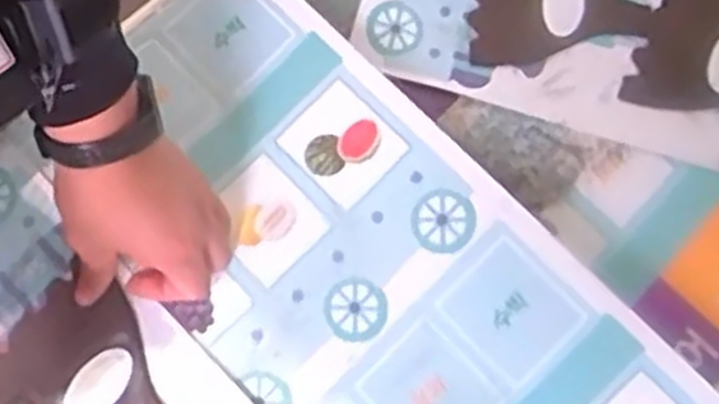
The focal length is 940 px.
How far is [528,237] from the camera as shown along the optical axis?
602 millimetres

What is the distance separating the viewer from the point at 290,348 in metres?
0.596

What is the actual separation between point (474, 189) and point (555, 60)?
12.1 cm

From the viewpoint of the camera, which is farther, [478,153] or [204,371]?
[478,153]

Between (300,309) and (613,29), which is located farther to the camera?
(613,29)

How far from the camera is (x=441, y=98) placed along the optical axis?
0.650 m

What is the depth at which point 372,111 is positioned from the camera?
62.1cm

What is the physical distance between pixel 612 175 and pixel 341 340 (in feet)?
0.699

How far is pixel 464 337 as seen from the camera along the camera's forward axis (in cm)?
59.9

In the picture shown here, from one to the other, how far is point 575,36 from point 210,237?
0.296 meters

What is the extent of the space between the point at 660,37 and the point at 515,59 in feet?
0.359

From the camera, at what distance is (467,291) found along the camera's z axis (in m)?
0.601

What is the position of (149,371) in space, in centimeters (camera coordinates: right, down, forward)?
(-12.9, 10.3, 57.9)

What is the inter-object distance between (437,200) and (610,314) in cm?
12.3

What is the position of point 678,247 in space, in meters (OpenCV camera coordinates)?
(0.205, 0.028, 0.630)

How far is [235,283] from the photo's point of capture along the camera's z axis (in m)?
0.597

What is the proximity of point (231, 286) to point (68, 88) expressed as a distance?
19.0 cm

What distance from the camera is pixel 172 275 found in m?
0.551

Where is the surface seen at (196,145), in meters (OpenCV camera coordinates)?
(-0.109, -0.038, 0.621)

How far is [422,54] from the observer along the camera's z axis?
64.9 cm
